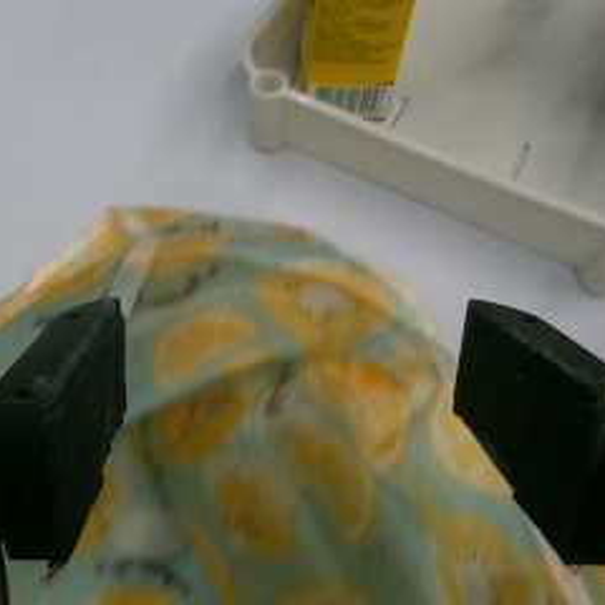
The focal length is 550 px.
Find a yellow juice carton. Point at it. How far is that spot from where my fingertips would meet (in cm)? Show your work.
Where the fingertips would meet: at (291, 338), depth ≈ 11.4 cm
Yellow juice carton: at (354, 28), depth ≈ 22.7 cm
Forward = object depth − fingertip depth = 22.7 − 11.4 = 11.3 cm
Right of the fingertips ≈ 3.6 cm
Down from the fingertips ≈ -12.2 cm
Distance = √(forward² + right² + down²) = √(11.3² + 3.6² + (-12.2)²) = 17.0 cm
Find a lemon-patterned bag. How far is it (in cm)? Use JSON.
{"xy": [306, 487], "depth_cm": 15.1}
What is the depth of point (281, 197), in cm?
25.6
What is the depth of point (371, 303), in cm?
17.9
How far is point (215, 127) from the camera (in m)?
0.27
